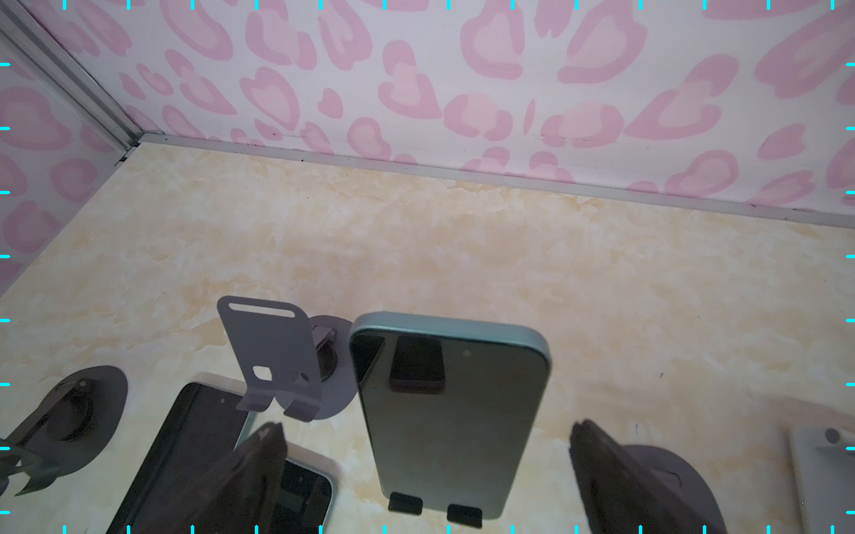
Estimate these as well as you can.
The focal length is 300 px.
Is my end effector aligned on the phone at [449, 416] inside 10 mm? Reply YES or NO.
NO
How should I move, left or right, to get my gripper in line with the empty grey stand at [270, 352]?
Left.
